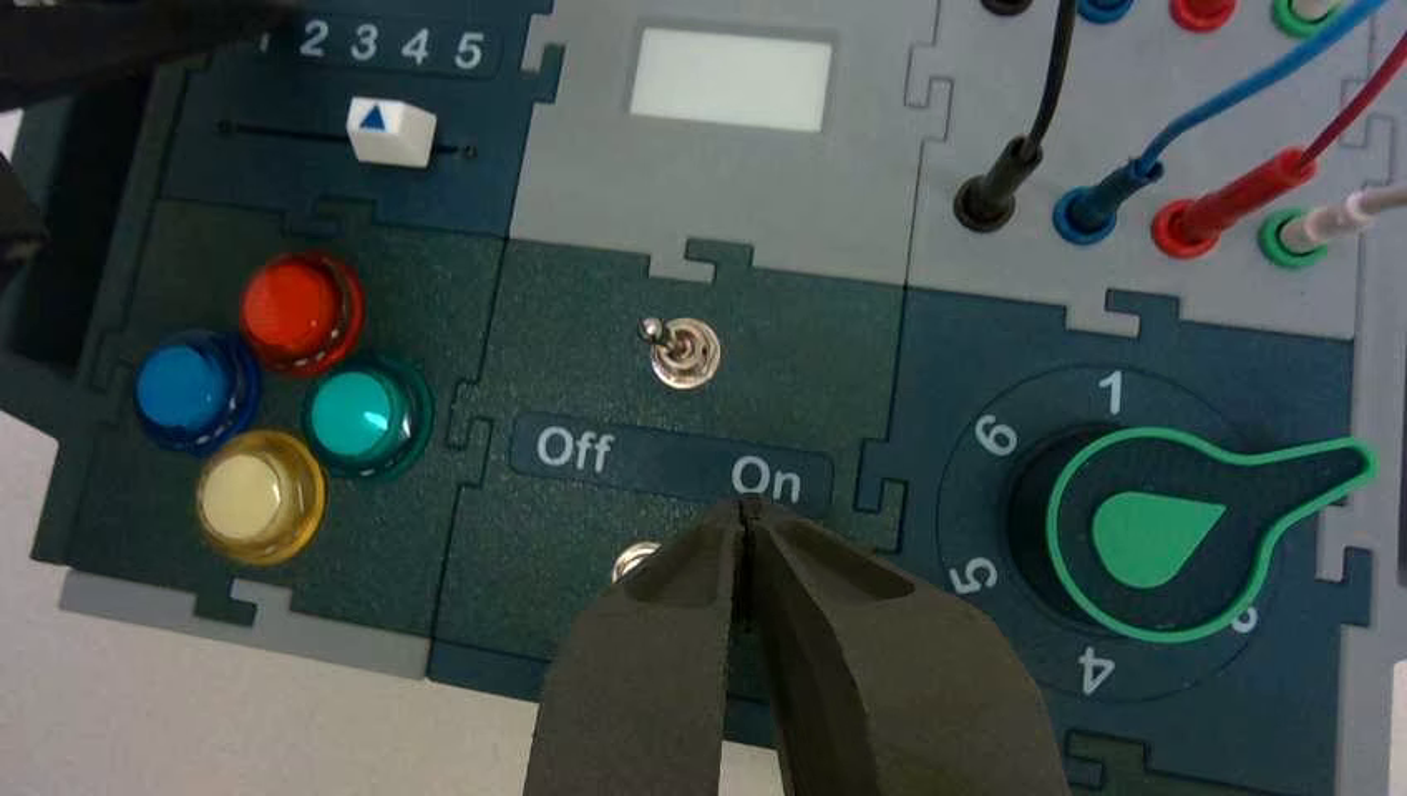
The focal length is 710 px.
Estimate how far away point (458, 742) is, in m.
0.17
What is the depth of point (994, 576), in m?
0.16
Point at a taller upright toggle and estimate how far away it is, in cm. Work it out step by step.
Position in the image: (681, 352)
Opposite edges: (680, 319), (680, 390)
Size in pixels = 390 - 319 = 71 px
Actual size ~ 1.7 cm
Depth = focal length * actual size / size in pixels = 710 * 1.7 / 71 = 17.0 cm
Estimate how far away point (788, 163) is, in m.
0.18
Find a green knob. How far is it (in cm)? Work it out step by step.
Position in the image: (1162, 534)
Opposite edges: (1202, 638), (1212, 442)
Size in pixels = sqrt((1212 - 1202)**2 + (638 - 442)**2) = 196 px
Actual size ~ 3.7 cm
Depth = focal length * actual size / size in pixels = 710 * 3.7 / 196 = 13.4 cm
